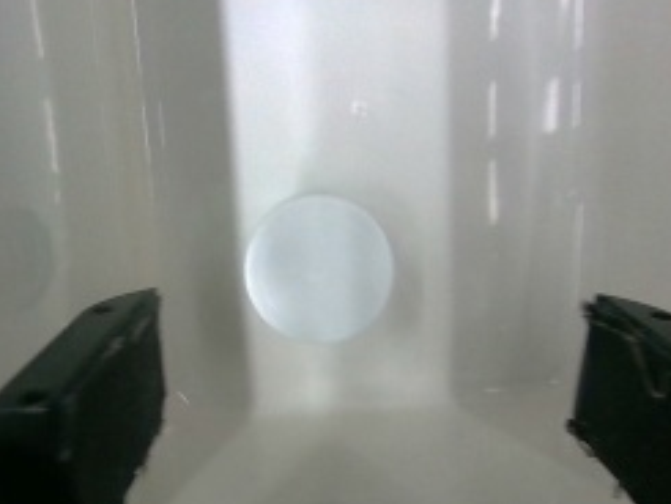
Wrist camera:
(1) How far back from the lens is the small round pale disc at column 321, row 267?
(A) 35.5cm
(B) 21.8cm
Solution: (B)
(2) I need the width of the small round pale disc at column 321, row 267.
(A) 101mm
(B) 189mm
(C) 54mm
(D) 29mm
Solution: (C)
